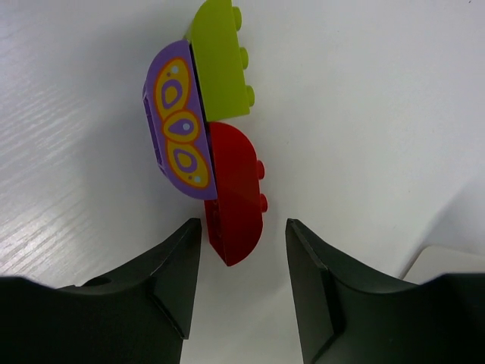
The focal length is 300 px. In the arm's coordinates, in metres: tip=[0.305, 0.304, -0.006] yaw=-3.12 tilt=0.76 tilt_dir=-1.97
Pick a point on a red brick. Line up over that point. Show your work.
Red brick: at (236, 205)
Going straight down, the gripper lands at: (242, 229)
Offset right in the image ≈ -0.009 m
Offset up in the image ≈ 0.017 m
Image right, in the arm's axes = (cos(yaw), sin(yaw)) = (cos(-3.12), sin(-3.12)) = (-1.000, -0.022)
Image up, in the arm's axes = (-sin(yaw), cos(yaw)) = (0.022, -1.000)
Move = offset right × image right + offset up × image up = -0.009 × (-1.000, -0.022) + 0.017 × (0.022, -1.000) = (0.009, -0.017) m
New position = tip + move = (0.305, 0.304) + (0.009, -0.017) = (0.314, 0.287) m
Length of the move = √(0.009² + (-0.017)²) = 0.019 m
Lined up before the move (within 0.02 m)? 0.019 < 0.02, so yes
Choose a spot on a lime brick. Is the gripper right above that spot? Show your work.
Lime brick: at (220, 64)
Going straight down, the gripper lands at: (242, 229)
Offset right in the image ≈ -0.014 m
Offset up in the image ≈ 0.073 m
Image right, in the arm's axes = (cos(yaw), sin(yaw)) = (cos(-3.12), sin(-3.12)) = (-1.000, -0.022)
Image up, in the arm's axes = (-sin(yaw), cos(yaw)) = (0.022, -1.000)
Move = offset right × image right + offset up × image up = -0.014 × (-1.000, -0.022) + 0.073 × (0.022, -1.000) = (0.016, -0.073) m
New position = tip + move = (0.305, 0.304) + (0.016, -0.073) = (0.321, 0.231) m
Length of the move = √(0.016² + (-0.073)²) = 0.075 m
Lined up (within 0.02 m)? 0.075 ≥ 0.02, so no
